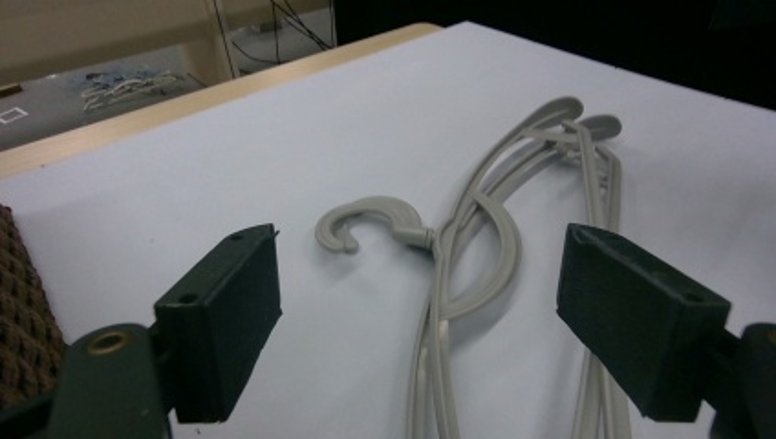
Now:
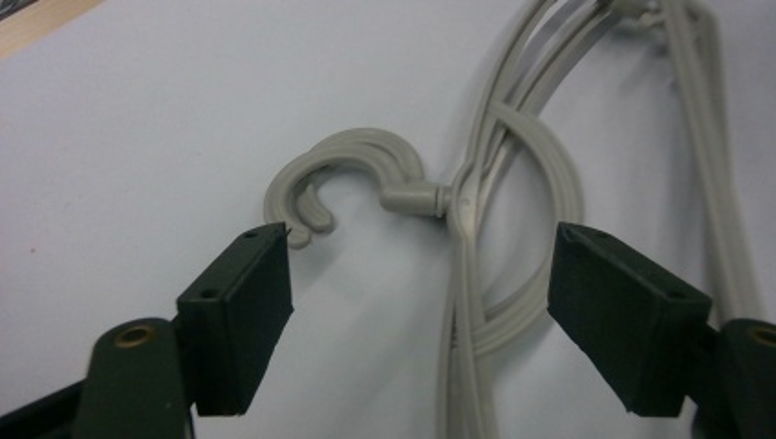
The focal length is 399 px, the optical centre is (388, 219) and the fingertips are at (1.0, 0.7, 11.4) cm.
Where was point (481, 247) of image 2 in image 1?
[453, 272]
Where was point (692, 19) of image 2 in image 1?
[605, 159]
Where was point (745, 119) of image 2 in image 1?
[633, 222]
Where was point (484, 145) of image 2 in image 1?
[462, 211]
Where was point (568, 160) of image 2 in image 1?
[515, 229]
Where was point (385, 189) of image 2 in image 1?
[394, 227]
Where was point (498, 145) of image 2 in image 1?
[472, 213]
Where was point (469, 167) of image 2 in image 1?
[450, 220]
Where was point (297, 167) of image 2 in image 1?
[338, 211]
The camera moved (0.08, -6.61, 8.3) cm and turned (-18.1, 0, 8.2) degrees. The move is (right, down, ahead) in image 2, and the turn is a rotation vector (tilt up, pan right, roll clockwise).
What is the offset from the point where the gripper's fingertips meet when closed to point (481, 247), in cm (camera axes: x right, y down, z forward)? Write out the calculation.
Match in image 1: (453, 272)
Lens distortion: small
With the camera's turn undone = (453, 272) rotated by (18.1, 0, -8.2) degrees = (452, 135)
Parallax in y = 135 - 247 = -112 px
Pixels from centre = 135 - 219 = -84 px
Depth = (focal length * move down - pixels from centre * move ahead) / parallax = (399 * (-6.61) - (-84) * 8.3) / (-112) = (-2637.39 - (-697.2)) / (-112) = -1940.19 / (-112) = 17.3 cm
Right of the camera = (x - centre x) * depth / focal length = (481 - 388) * 17.3 / 399 = 4.0 cm
Down from the camera = (y - centre y) * depth / focal length = (247 - 219) * 17.3 / 399 = 1.2 cm
Offset = (right, down, depth) - fingertips = (4.0, 1.2, 17.3) - (1.0, 0.7, 11.4) = (3.0, 0.5, 5.9) cm
Between the fingers? no
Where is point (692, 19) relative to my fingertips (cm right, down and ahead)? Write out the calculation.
Match in image 1: (605, 159)
Lens distortion: small
With the camera's turn undone = (605, 159) rotated by (18.1, 0, -8.2) degrees = (609, -17)
Parallax in x = 609 - 692 = -83 px
Pixels from centre = 609 - 388 = 221 px
Depth = (focal length * move right - pixels from centre * move ahead) / parallax = (399 * 0.08 - 221 * 8.3) / (-83) = (31.92 - 1834.3) / (-83) = -1802.38 / (-83) = 21.7 cm
Right of the camera: about 16.8 cm
Down from the camera: about -11.1 cm
Offset = (right, down, depth) - fingertips = (16.8, -11.1, 21.7) - (1.0, 0.7, 11.4) = (15.8, -11.8, 10.3) cm
Between the fingers? no
